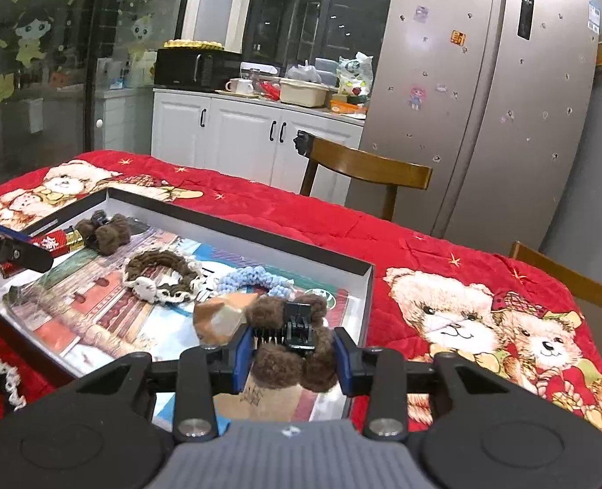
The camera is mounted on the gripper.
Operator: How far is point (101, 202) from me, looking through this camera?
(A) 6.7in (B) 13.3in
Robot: B
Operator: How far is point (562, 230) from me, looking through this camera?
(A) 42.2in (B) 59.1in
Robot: A
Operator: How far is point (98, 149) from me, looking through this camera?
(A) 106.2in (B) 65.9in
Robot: B
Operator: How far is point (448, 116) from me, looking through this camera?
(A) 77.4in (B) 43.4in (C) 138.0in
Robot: B
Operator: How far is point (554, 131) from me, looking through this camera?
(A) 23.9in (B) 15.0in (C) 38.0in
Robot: C
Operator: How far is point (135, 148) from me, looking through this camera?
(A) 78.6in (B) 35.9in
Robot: A
